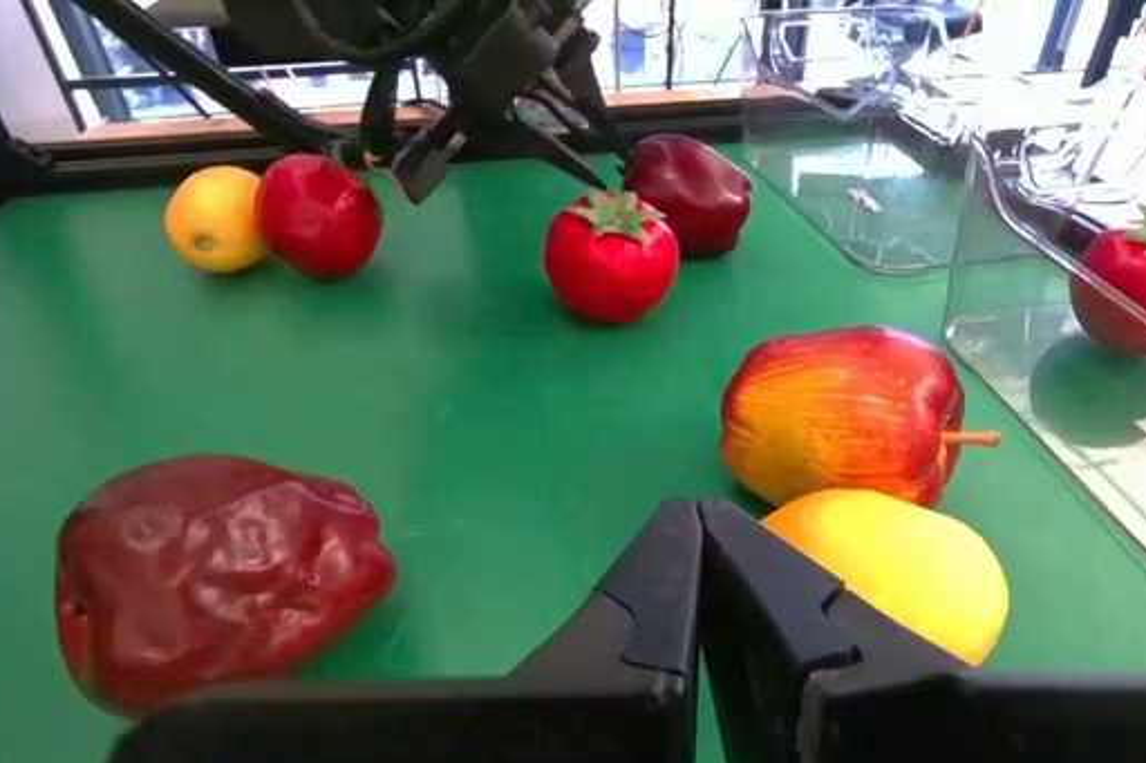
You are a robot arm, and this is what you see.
Would a left-to-right scan of this photo reach the orange-yellow fruit at <209, 220> before the red-orange apple?
Yes.
Imagine walking toward the camera from a point far beyond both objects along its line of sight. Which would you reach second, the bright red fruit at <318, 209> or the red-orange apple?
The red-orange apple.
Taking horizontal pixel position as a number rising toward the right, does the red tomato at <612, 247> score lower than the red-orange apple?
Yes.
With image rows numbered from the top starting at zero, is the row number of the bright red fruit at <318, 209> smaller than that of the red-orange apple?
Yes.
If a laser pointer's dot moved from the orange-yellow fruit at <209, 220> to the red tomato at <612, 247> on a screen displaying this picture, would it travel right or left?
Right.
